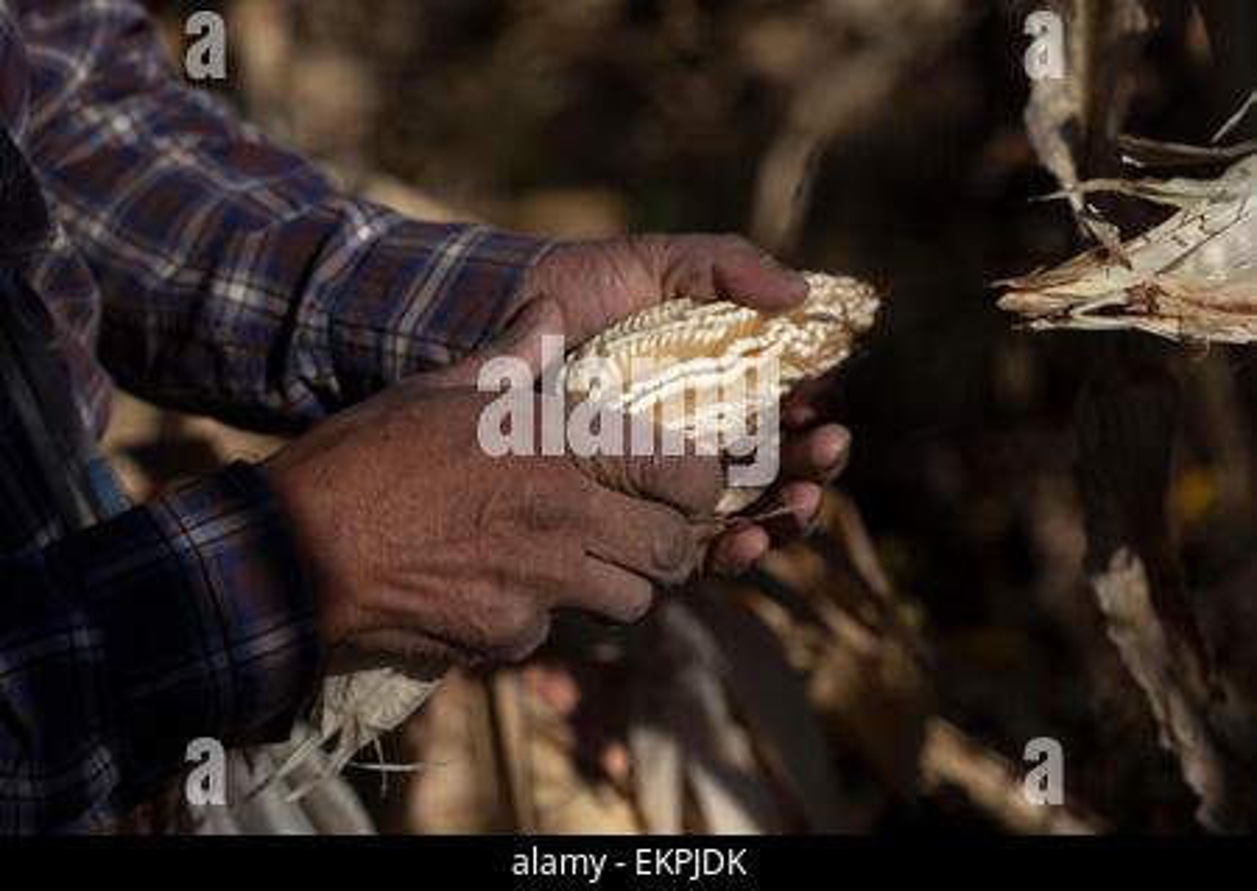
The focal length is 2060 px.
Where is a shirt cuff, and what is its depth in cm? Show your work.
Pixel: (196, 618)
Edge pixels: (182, 763), (185, 487)
Size in pixels = sqrt((185 - 182)^2 + (763 - 487)^2) = 276 px
Actual size ≈ 8.5 cm
Distance = focal length * actual size / size in pixels = 2060 * 8.5 / 276 = 63.4 cm
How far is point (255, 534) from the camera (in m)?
0.633
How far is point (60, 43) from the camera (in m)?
0.795
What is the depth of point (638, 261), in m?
0.768
